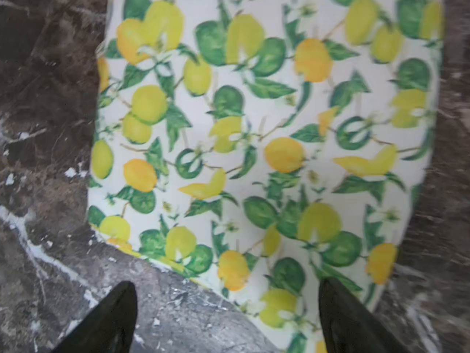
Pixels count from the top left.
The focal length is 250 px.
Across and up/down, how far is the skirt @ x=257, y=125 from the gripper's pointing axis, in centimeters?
right: 1.9, up: 3.4
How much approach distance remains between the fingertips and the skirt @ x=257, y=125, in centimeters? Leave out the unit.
8.0
